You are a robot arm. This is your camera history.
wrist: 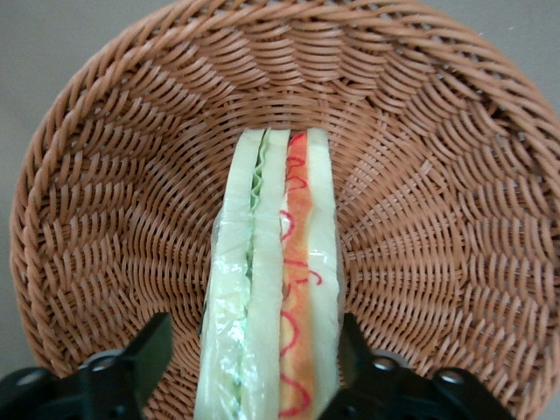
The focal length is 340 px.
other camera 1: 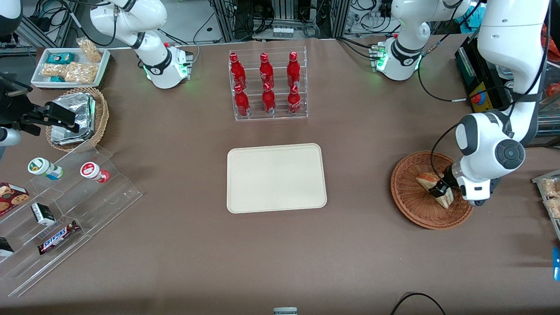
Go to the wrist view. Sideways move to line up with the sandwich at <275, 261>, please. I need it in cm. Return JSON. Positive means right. {"right_cm": 0.9}
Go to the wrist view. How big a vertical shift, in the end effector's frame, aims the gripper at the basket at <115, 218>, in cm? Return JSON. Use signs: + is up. {"up_cm": 4.1}
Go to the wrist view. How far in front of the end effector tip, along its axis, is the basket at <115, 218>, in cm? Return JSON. {"estimate_cm": 5.6}
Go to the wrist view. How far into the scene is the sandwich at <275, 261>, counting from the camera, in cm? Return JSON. {"estimate_cm": 13.4}
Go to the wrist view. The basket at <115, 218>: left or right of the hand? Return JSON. {"estimate": "left"}
